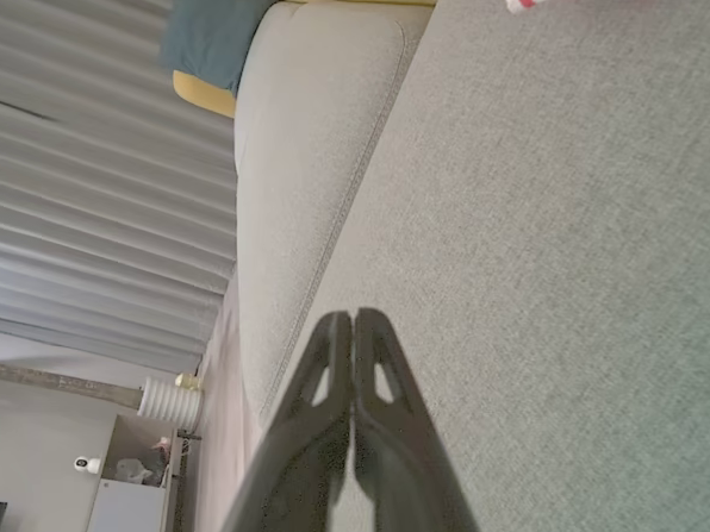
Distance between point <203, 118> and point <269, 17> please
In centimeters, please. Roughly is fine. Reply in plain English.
Point <203, 118> and point <269, 17> are 150 centimeters apart.
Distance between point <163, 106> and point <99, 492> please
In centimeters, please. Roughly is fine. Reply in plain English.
Point <163, 106> and point <99, 492> are 225 centimeters apart.
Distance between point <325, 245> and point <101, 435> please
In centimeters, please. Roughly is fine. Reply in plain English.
Point <325, 245> and point <101, 435> are 329 centimeters apart.
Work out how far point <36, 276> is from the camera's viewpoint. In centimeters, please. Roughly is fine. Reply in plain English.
The distance from the camera to point <36, 276> is 391 centimeters.
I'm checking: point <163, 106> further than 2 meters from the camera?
Yes.
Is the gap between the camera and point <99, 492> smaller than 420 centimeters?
Yes.
